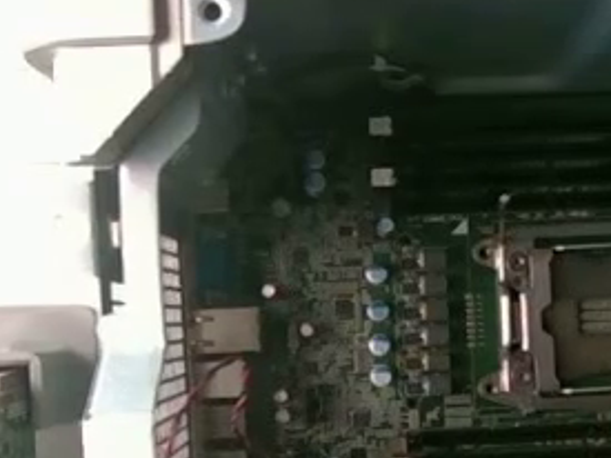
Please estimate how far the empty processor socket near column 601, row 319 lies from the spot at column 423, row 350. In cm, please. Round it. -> Approximately 7 centimetres
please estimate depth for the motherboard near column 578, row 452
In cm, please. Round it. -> Approximately 34 centimetres
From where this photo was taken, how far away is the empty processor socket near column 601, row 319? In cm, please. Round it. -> Approximately 35 centimetres
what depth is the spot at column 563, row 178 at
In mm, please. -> Approximately 355 millimetres
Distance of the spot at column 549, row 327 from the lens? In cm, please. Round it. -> Approximately 35 centimetres
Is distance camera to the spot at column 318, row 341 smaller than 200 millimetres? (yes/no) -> No
